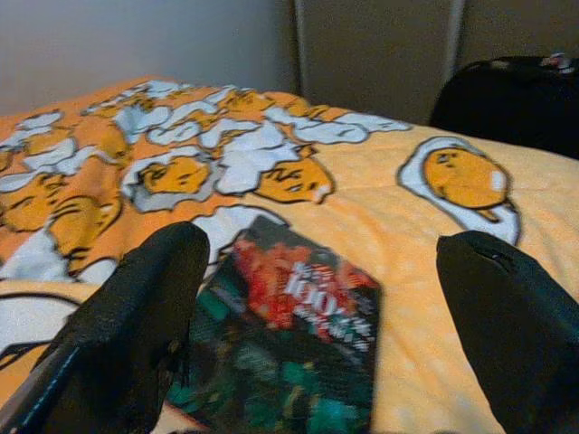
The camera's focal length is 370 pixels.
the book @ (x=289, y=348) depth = 9.8 inches.
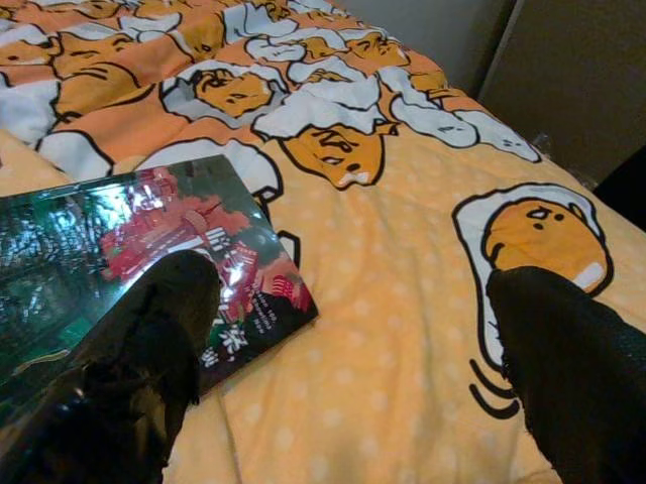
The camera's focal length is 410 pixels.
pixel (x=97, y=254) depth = 8.8 inches.
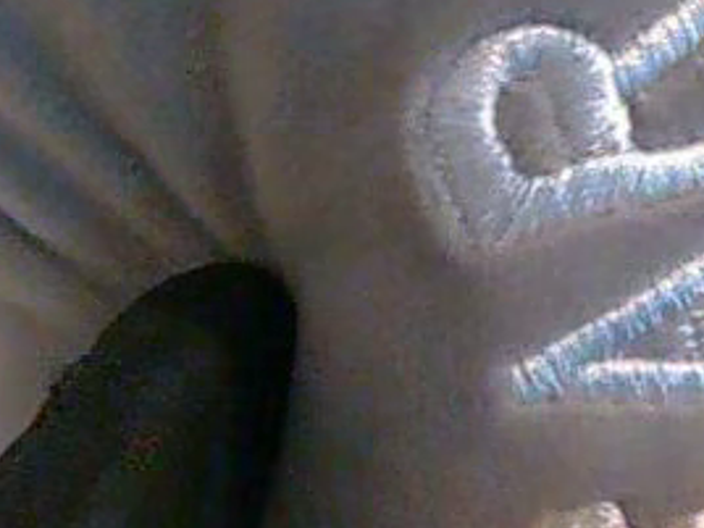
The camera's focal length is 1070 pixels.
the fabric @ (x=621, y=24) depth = 2.9 inches.
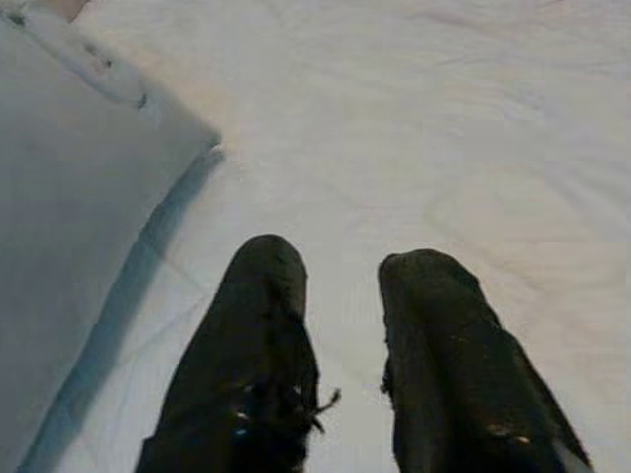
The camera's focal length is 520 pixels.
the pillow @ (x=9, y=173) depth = 8.2 inches.
